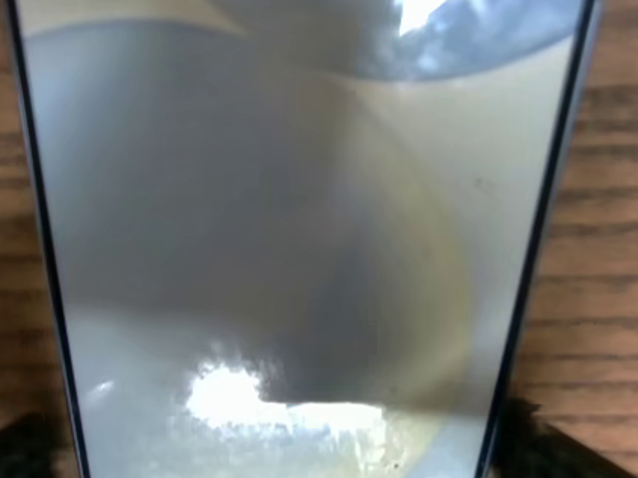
Question: Which direction and how far sideways to align the fingertips with the phone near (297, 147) in millimeters? Positive means right.
Answer: 6

Question: What is the distance between the camera and the phone in millimeters?
Answer: 73

Question: What vertical correction in the tool frame aligns the tool tip with the phone in millimeters? Count up as positive.
Answer: 56

